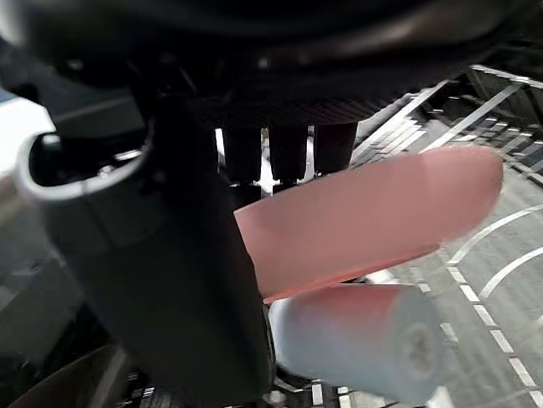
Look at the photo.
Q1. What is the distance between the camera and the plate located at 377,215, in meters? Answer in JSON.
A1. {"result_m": 0.089}

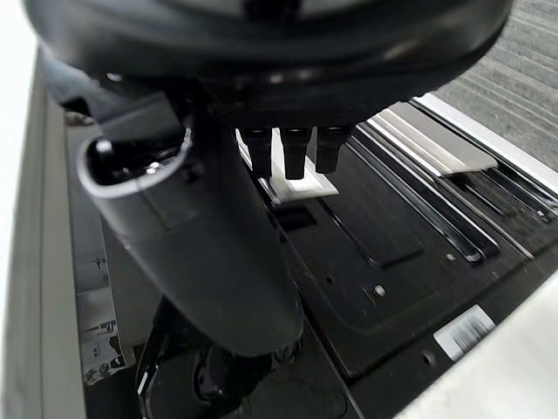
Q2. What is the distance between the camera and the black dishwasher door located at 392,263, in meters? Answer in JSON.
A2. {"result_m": 0.206}

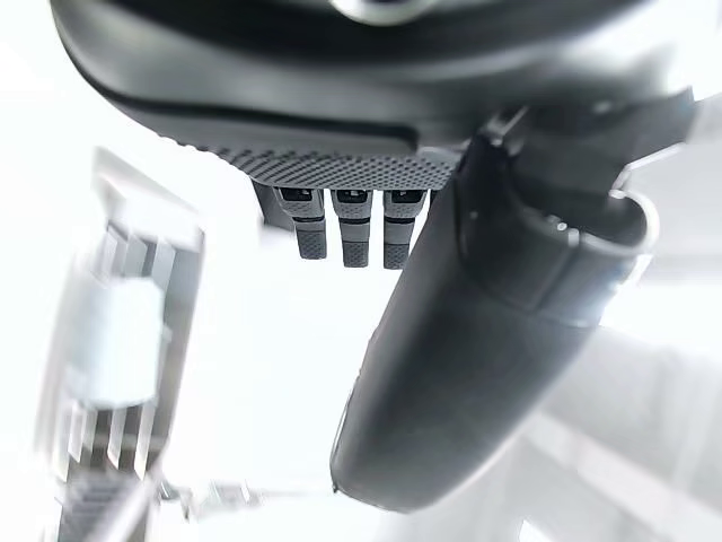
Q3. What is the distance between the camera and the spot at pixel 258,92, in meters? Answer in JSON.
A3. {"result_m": 0.046}

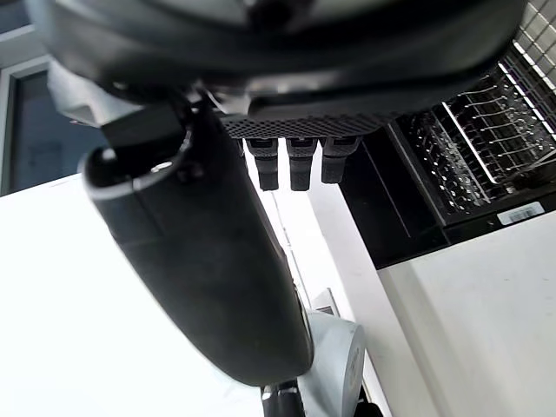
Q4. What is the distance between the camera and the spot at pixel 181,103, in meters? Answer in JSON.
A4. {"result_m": 0.049}

